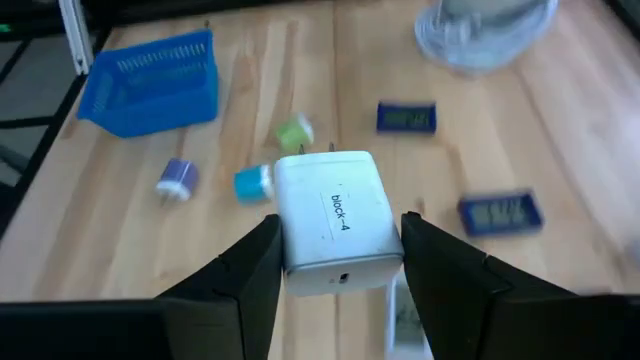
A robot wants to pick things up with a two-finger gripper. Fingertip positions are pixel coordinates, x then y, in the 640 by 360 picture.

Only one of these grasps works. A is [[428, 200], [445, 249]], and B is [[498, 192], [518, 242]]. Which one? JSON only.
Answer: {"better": "B", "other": "misses"}

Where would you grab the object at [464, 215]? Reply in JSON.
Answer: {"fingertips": [[487, 190], [508, 248]]}

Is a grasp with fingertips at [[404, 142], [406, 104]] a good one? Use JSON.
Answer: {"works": true}

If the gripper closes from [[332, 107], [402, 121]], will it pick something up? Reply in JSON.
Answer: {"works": false, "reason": "finger_hits_object"}

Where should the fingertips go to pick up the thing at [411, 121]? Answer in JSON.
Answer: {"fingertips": [[367, 120], [444, 124]]}

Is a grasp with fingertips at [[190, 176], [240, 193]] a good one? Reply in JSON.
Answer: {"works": false, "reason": "finger_hits_object"}

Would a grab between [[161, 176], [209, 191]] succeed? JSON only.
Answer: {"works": true}

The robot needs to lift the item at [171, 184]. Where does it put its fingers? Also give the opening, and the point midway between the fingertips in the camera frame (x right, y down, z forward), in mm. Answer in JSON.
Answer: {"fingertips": [[146, 206], [219, 164]], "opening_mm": 87, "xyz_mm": [-145, 8, 349]}

